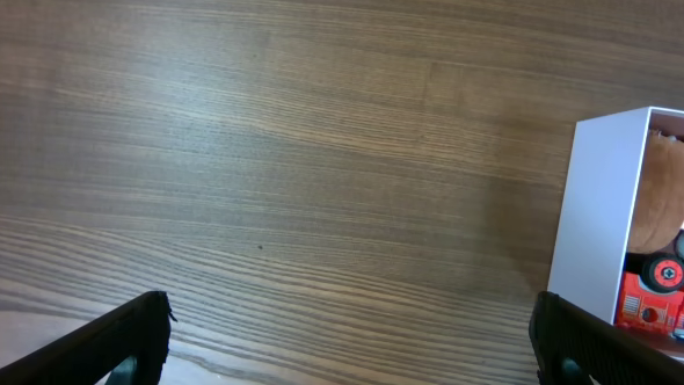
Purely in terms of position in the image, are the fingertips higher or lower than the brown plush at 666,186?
lower
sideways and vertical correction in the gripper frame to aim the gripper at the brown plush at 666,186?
right 246 millimeters, down 63 millimeters
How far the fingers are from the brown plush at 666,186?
317 millimeters
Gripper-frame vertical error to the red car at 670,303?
down 166 millimeters
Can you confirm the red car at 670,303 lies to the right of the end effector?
yes
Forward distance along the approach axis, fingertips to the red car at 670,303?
170 millimeters
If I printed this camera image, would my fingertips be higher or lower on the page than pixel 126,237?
lower
